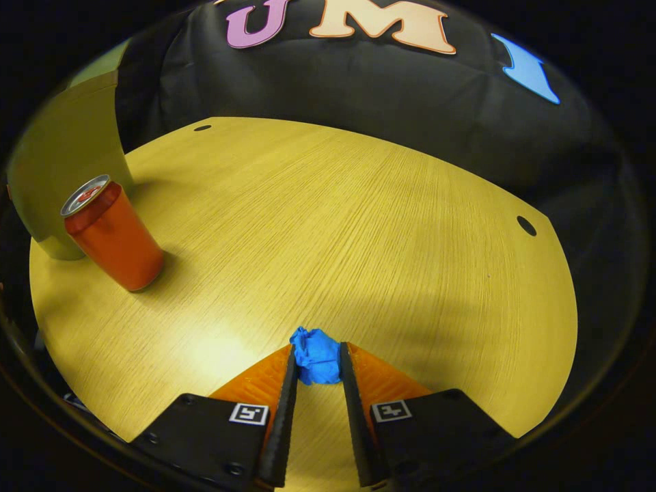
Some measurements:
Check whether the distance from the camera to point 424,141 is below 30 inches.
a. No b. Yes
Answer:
b.
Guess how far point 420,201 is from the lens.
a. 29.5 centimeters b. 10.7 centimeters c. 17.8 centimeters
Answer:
a.
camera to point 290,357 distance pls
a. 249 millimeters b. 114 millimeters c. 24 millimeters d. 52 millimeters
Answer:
b.
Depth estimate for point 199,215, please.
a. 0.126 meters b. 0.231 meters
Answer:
b.
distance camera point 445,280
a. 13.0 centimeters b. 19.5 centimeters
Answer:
b.
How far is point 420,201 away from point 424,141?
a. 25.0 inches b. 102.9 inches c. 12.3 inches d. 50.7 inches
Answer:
c.
